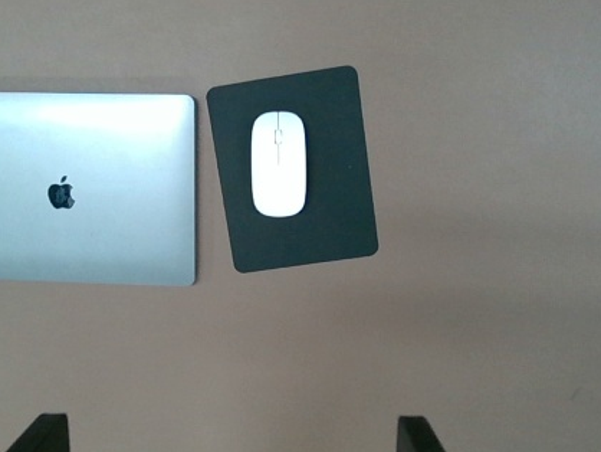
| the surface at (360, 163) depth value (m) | 0.619 |
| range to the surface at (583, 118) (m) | 0.616 |
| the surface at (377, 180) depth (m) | 0.622 |
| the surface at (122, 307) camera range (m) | 0.639 |
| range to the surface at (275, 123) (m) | 0.593 |
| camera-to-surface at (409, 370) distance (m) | 0.658 |
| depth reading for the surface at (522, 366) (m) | 0.658 |
